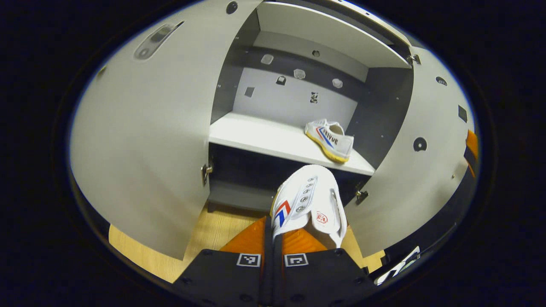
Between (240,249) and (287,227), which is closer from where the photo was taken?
(240,249)

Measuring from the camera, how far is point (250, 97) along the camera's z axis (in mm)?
760

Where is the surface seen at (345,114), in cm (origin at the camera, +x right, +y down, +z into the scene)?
(49.8, -32.2, 79.6)

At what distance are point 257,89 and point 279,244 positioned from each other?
2.763 ft

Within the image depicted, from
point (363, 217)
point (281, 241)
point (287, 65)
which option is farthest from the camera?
point (287, 65)

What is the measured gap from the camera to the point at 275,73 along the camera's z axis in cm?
67.0

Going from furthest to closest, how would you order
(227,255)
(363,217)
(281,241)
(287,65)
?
(287,65)
(363,217)
(281,241)
(227,255)

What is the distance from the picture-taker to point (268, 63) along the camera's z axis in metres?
0.628

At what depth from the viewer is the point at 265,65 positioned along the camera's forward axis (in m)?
0.636

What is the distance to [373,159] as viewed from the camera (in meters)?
0.540

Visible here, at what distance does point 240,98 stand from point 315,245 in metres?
0.866

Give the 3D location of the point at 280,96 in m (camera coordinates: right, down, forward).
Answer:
(0.044, -0.410, 0.754)

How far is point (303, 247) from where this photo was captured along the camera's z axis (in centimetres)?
7.6

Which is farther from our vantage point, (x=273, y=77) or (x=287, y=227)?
(x=273, y=77)

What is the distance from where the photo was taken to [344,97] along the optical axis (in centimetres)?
72.9

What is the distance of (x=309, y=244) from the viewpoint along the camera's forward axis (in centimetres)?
7.9

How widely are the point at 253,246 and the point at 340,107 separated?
0.942 metres

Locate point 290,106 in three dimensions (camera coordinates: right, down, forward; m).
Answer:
(0.111, -0.344, 0.791)

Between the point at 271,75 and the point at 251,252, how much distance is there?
860 mm

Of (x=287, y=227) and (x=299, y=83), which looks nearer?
(x=287, y=227)

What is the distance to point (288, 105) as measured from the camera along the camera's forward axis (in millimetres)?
787

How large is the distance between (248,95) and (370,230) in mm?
1042

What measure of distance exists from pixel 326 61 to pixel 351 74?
19.5cm
